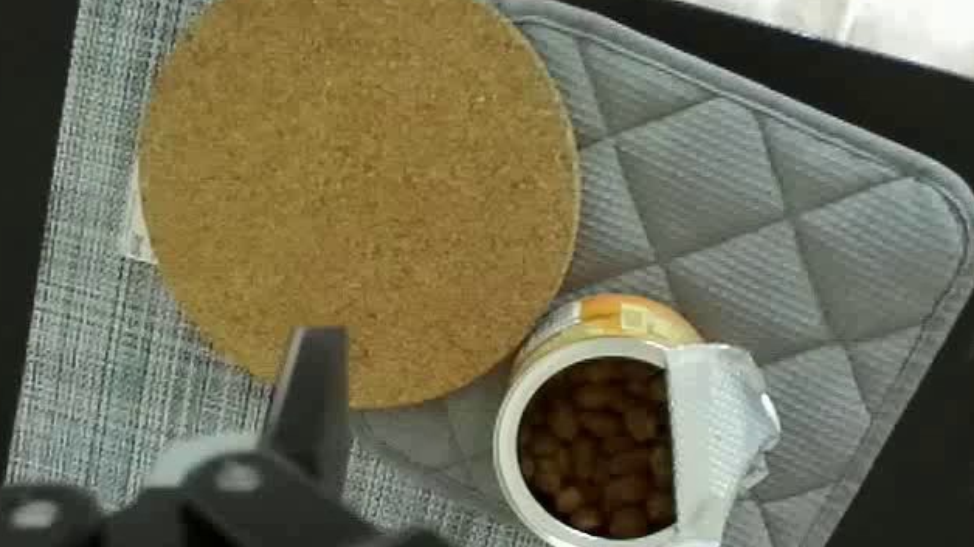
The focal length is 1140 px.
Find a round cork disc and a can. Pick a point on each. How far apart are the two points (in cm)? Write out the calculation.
Round cork disc: at (357, 140), depth ~ 44.0 cm
Can: at (613, 326), depth ~ 40.6 cm
Offset in the image plane ~ 11.7 cm
Depth offset = 44.0 - 40.6 = 3.4 cm
Straight-line distance = sqrt(offset in the image plane**2 + depth offset**2) = sqrt(11.7**2 + 3.4**2) = 12.2 cm
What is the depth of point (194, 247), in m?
0.469
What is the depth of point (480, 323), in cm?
44.4
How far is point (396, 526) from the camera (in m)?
0.496
